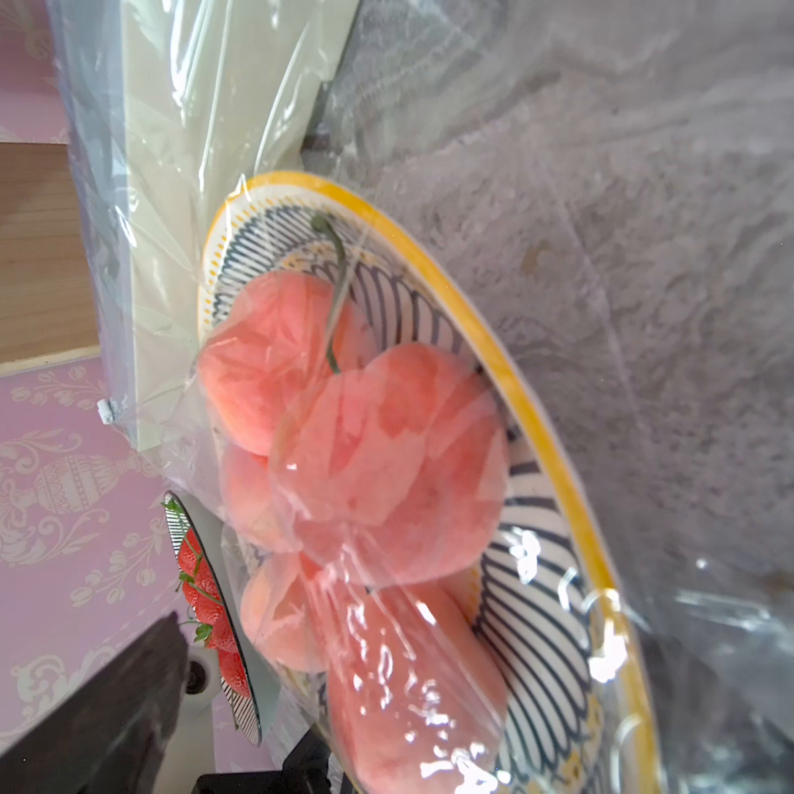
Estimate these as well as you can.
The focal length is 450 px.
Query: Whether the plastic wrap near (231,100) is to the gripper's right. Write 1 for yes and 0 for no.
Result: 0
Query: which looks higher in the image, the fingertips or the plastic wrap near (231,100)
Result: The plastic wrap near (231,100).
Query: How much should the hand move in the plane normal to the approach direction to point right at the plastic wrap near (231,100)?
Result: Left by 4.7 cm; up by 10.0 cm.
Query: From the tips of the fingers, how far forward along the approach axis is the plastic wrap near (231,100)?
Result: 8.1 cm.
